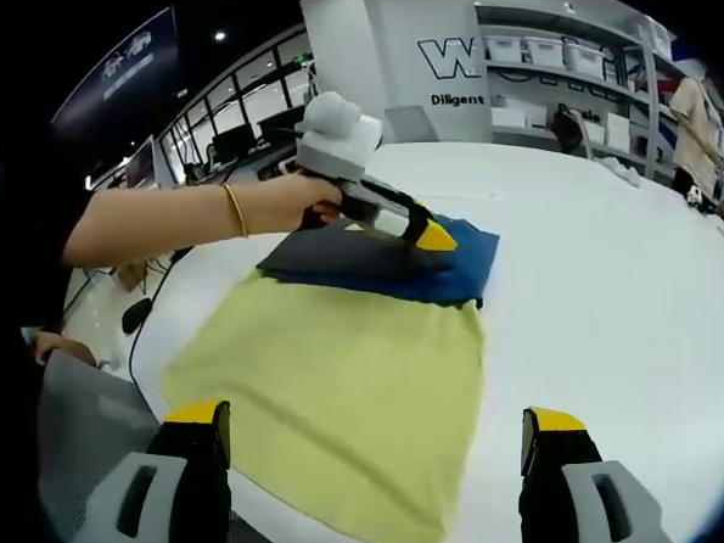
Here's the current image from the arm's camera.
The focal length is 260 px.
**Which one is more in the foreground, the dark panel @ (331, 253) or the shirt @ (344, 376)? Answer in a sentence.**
Between the shirt @ (344, 376) and the dark panel @ (331, 253), the nearer to the camera turns out to be the shirt.

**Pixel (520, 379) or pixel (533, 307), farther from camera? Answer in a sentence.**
Out of pixel (520, 379) and pixel (533, 307), the one further from the camera is pixel (533, 307).

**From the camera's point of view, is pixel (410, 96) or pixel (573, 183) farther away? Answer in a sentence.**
Ranking pixel (573, 183) and pixel (410, 96) by depth, the farther comes out as pixel (410, 96).

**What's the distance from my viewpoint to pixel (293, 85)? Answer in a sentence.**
The range from the camera to pixel (293, 85) is 2948 millimeters.

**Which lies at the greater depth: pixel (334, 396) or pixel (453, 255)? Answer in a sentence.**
Ranking pixel (334, 396) and pixel (453, 255) by depth, the farther comes out as pixel (453, 255).

